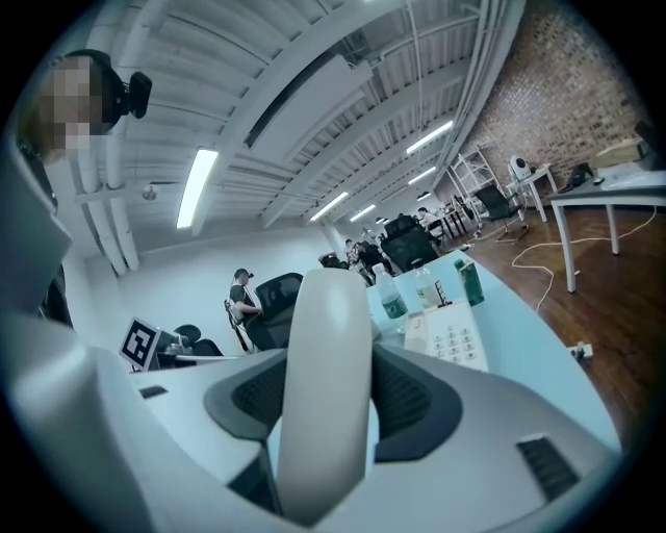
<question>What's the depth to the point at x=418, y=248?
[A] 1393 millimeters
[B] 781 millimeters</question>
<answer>A</answer>
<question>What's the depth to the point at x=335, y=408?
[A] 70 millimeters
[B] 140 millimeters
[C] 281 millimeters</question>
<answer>A</answer>
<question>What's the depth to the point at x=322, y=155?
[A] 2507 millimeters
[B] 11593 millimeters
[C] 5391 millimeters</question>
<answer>A</answer>
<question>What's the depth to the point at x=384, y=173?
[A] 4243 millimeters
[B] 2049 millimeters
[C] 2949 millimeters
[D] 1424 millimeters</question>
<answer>A</answer>
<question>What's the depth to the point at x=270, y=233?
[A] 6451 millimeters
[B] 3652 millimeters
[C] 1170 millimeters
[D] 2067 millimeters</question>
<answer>B</answer>
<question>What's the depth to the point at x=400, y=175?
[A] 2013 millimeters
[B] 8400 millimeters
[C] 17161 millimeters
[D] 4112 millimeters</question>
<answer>D</answer>
